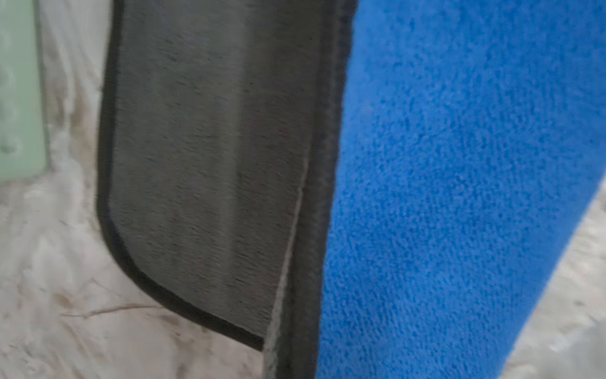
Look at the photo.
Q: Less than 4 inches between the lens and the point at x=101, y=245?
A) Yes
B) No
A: B
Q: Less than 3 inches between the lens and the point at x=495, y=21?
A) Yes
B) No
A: B
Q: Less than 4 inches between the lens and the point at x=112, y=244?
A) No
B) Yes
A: A
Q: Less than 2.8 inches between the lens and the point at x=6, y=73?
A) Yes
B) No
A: B
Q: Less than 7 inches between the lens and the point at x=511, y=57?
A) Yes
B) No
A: A
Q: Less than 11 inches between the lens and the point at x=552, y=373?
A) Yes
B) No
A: A
